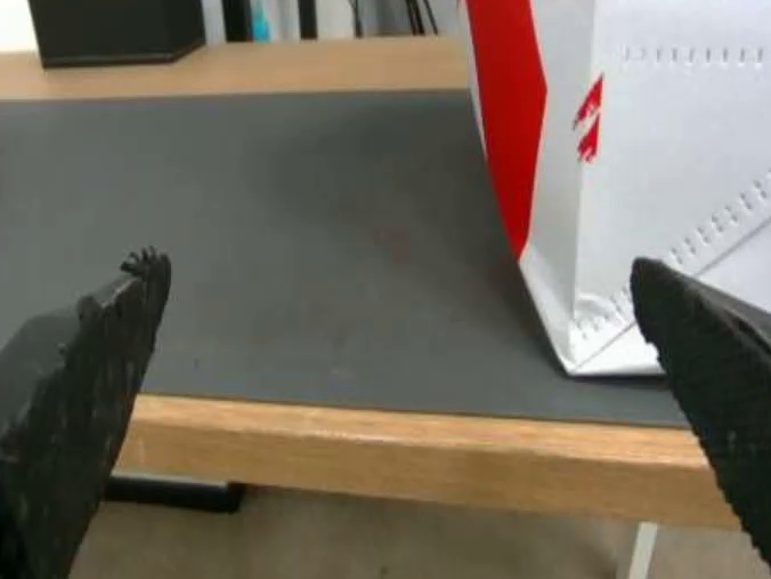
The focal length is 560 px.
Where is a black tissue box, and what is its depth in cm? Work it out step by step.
Position in the image: (122, 14)
Opposite edges: (32, 20), (201, 7)
Apparent span = sqrt((201 - 32)^2 + (20 - 7)^2) = 169 px
True span ≈ 23.1 cm
Distance from the camera = focal length * true span / apparent span = 560 * 23.1 / 169 = 76.5 cm
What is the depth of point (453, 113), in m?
0.524
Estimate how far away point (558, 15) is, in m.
0.209
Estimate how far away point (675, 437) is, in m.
0.237
